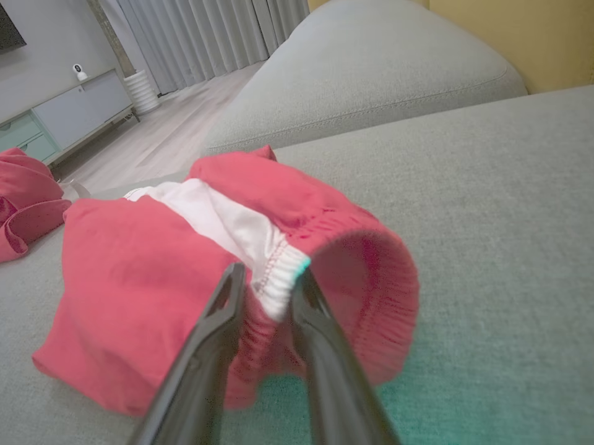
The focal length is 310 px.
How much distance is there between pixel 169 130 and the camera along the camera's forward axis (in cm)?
224.8

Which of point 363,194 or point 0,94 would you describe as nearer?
point 363,194

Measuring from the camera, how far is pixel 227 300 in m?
0.09

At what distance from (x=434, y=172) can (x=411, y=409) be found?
157mm

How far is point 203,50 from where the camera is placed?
138.35 inches

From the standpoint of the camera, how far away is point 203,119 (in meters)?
2.18

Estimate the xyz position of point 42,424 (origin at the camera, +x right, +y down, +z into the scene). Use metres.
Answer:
(-0.139, 0.111, 0.140)

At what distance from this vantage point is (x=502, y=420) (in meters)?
0.10

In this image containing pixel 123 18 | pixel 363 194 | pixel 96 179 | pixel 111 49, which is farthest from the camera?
pixel 123 18

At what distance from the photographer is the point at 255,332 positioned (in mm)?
88

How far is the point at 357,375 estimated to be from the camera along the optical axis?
0.201 ft

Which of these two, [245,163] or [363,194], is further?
[363,194]

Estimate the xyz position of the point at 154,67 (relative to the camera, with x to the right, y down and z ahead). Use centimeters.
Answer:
(-173.3, -188.9, 366.3)

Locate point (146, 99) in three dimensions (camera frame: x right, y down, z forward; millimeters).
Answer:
(-1565, -1286, 3121)

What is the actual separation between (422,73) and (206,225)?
481 millimetres

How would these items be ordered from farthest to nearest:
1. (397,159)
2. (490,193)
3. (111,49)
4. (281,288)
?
(111,49) > (397,159) > (490,193) > (281,288)

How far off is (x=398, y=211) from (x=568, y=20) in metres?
0.42

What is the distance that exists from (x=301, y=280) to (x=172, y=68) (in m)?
4.29

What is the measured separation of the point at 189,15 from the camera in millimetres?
3315

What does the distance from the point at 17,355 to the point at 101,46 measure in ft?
12.43

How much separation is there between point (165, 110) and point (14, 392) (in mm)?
3203

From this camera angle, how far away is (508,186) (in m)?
0.19

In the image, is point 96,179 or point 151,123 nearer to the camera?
point 96,179
